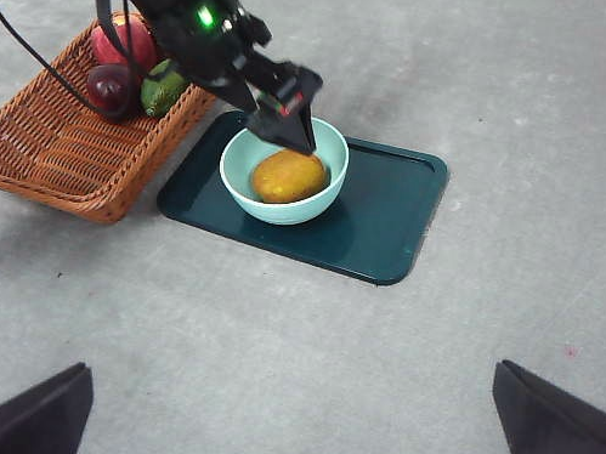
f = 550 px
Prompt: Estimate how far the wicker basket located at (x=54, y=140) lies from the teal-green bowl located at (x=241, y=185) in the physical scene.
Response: 25.8 centimeters

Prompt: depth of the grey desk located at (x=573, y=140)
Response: 57.2 centimeters

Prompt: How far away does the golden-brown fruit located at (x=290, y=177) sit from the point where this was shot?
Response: 50.7 centimeters

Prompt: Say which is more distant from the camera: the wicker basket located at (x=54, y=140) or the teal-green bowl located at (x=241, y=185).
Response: the wicker basket

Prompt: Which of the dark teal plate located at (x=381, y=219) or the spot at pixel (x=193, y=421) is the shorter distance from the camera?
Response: the spot at pixel (x=193, y=421)

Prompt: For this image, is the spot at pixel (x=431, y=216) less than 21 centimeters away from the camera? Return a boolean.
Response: false

